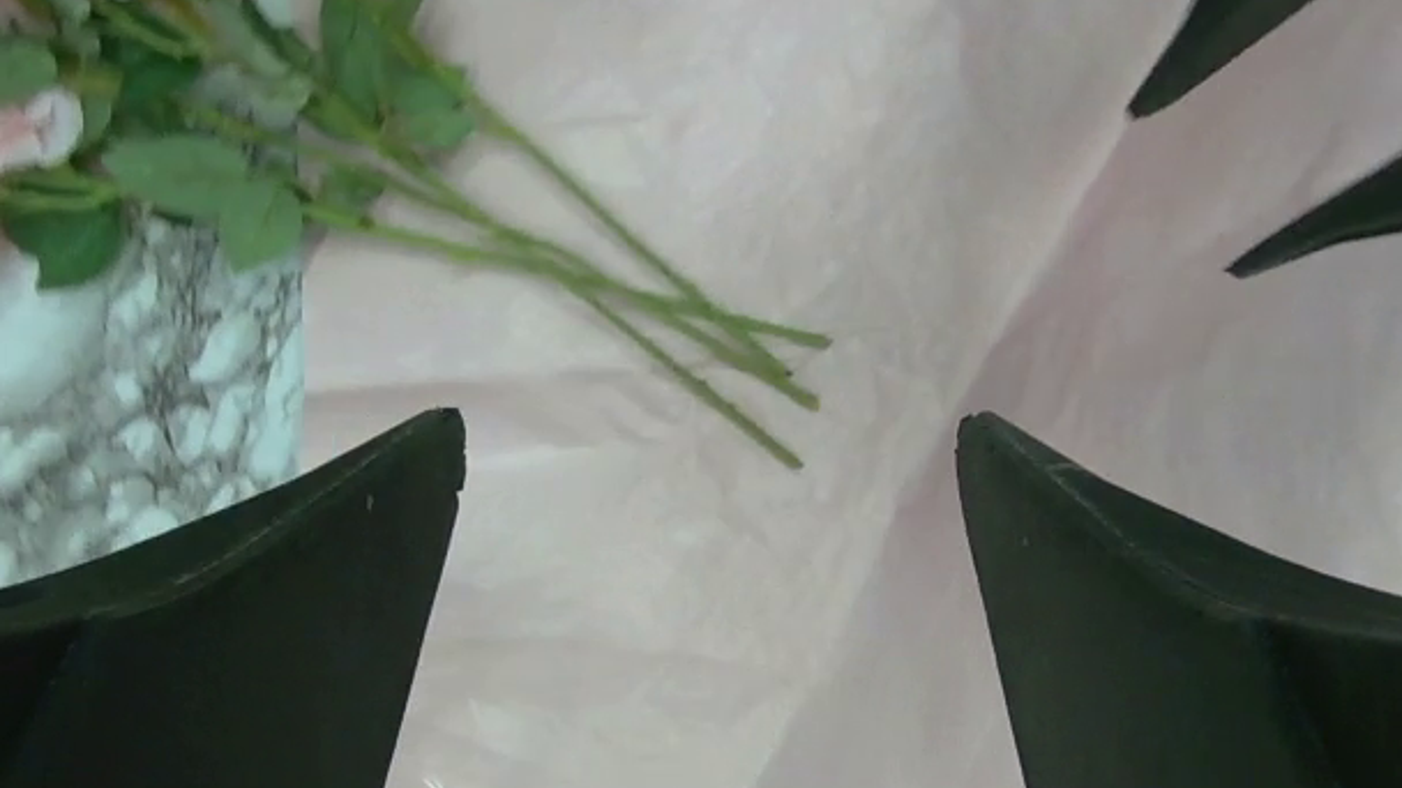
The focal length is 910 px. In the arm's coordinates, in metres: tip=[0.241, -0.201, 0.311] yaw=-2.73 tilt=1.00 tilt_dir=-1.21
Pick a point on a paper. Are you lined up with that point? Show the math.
Paper: at (838, 47)
Going straight down, the gripper lands at: (683, 429)
Gap right in the image ~ 0.078 m
Gap up in the image ~ 0.195 m
Image right, in the arm's axes = (cos(yaw), sin(yaw)) = (cos(-2.73), sin(-2.73)) = (-0.916, -0.400)
Image up, in the arm's axes = (-sin(yaw), cos(yaw)) = (0.400, -0.916)
Move = gap right * image right + gap up * image up = 0.078 * (-0.916, -0.400) + 0.195 * (0.400, -0.916) = (0.007, -0.210) m
New position = tip + move = (0.241, -0.201) + (0.007, -0.210) = (0.248, -0.411) m
Distance to move = sqrt(0.007**2 + (-0.210)**2) = 0.210 m
Lined up (within 0.02 m)? 0.210 >= 0.02, so no
